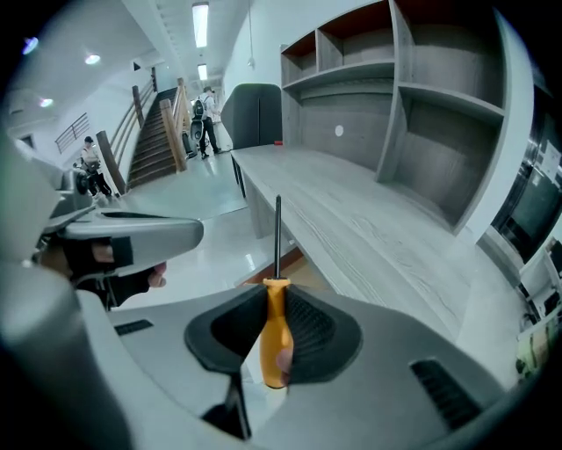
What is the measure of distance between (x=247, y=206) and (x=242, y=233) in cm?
22.0

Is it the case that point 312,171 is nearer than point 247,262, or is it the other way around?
point 312,171

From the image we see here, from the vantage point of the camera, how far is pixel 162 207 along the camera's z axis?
113.9 cm

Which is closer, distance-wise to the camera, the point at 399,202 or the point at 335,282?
the point at 335,282

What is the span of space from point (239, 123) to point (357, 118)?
640mm

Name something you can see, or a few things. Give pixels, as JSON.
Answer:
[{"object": "screwdriver", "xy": [275, 330]}]

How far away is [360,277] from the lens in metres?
0.132

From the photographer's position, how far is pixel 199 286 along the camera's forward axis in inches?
29.05

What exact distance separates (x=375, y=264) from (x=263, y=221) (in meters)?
0.910

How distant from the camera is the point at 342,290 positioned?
12.3 cm

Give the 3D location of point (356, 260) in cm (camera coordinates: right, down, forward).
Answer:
(9.6, 4.7, 14.8)

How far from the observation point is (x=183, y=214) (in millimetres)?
1015

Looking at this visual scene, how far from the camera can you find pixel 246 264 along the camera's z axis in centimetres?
91.5

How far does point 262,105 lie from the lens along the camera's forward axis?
0.644 meters

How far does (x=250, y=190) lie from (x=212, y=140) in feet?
9.247

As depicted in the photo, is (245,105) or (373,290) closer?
(373,290)

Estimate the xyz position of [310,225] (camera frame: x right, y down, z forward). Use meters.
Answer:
(0.048, 0.004, 0.200)

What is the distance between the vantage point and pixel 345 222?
0.662 feet
